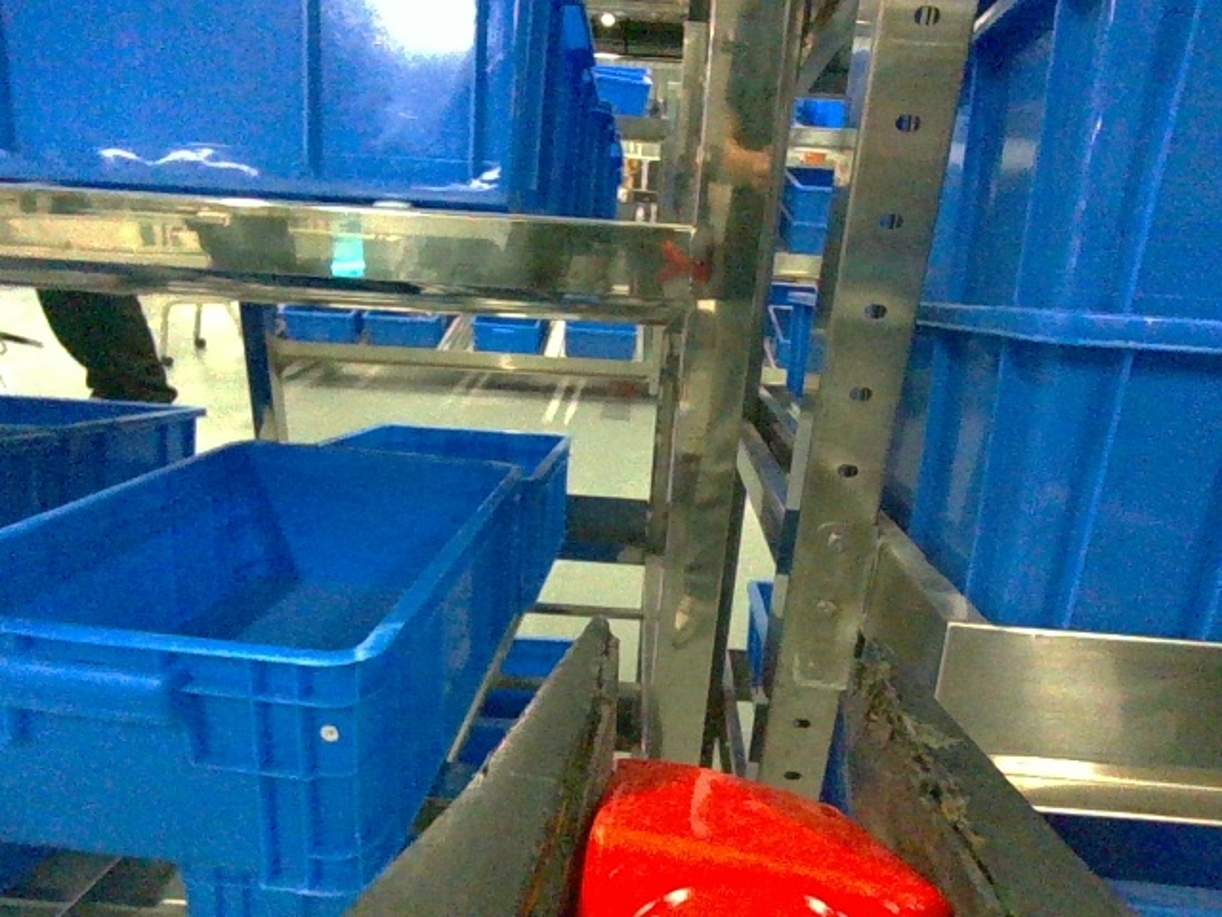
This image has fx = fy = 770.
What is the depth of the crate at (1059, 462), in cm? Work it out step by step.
Real span ≈ 15.6 cm
Endpoints: (1050, 626), (1069, 313)
Span in the image = sqrt((1069 - 1050)^2 + (626 - 313)^2) = 314 px
Distance = focal length * real span / span in the image = 770 * 15.6 / 314 = 38.3 cm
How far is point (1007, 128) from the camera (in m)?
0.41
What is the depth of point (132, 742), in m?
0.42
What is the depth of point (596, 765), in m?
0.08
